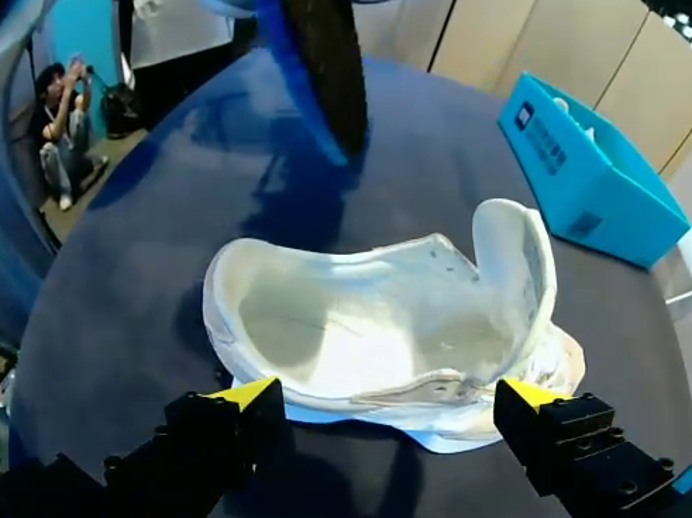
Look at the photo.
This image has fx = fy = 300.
The straight-line distance between the point at (299,162) and the shoe at pixel (385,330) is 10.1 inches.
Of the point at (436,491) and the point at (467,384), the one with the larger depth is the point at (436,491).
Given the point at (299,162) and the shoe at pixel (385,330), the farther one from the lens is the point at (299,162).
